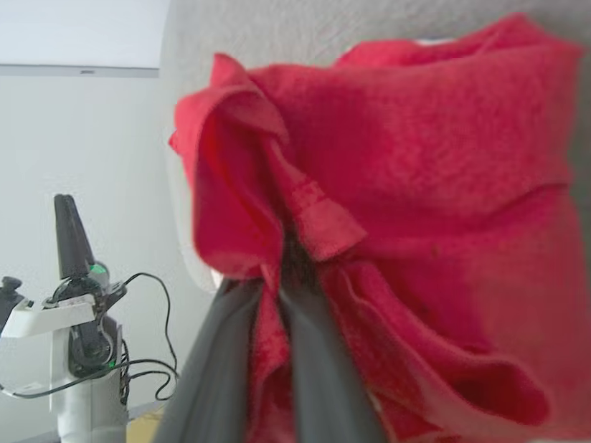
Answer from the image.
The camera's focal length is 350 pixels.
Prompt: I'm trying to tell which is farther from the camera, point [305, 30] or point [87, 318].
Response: Point [87, 318]

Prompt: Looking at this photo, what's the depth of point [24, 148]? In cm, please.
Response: Around 89.4cm

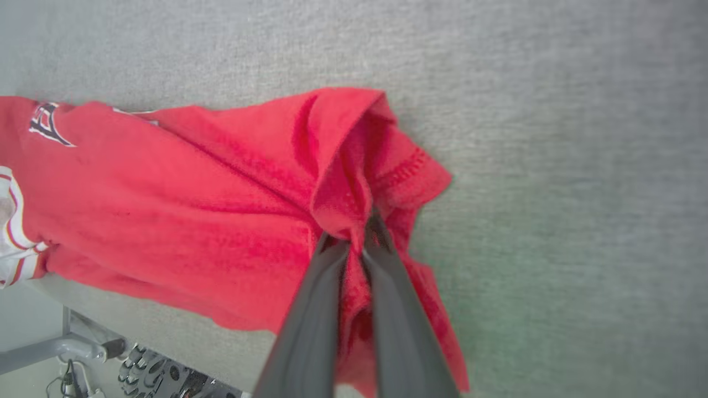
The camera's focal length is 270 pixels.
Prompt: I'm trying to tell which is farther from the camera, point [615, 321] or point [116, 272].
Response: Point [116, 272]

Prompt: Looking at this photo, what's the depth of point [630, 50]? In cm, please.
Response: Around 8.0cm

